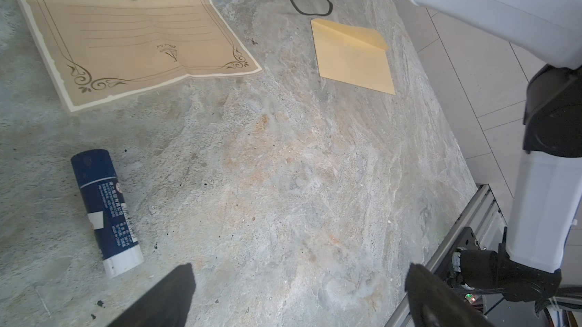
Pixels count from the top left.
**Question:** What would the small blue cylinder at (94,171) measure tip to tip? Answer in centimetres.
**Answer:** 9.7

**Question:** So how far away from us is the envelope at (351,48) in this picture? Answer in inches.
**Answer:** 19.0

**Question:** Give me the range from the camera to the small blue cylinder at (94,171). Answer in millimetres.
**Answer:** 190

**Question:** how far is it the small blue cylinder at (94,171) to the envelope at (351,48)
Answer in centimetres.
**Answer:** 45.3

